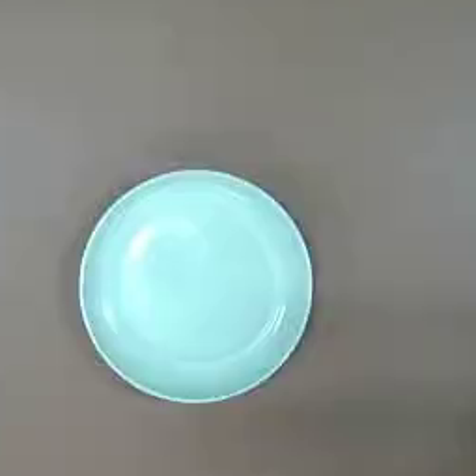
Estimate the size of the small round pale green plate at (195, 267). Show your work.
True size ~ 20.0 cm
Edge pixels: (196, 170), (196, 402)
Size in the image = 402 - 170 = 232 px
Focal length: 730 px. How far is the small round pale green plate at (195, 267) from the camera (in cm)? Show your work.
Depth = focal length * true size / size in the image = 730 * 20.0 / 232 = 62.9 cm
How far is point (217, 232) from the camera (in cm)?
62.8
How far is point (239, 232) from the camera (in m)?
0.63
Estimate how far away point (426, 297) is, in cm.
64.2
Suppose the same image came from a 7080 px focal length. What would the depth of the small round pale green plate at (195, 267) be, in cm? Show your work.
Depth = focal length * true size / size in the image = 7080 * 20.0 / 232 = 610.3 cm
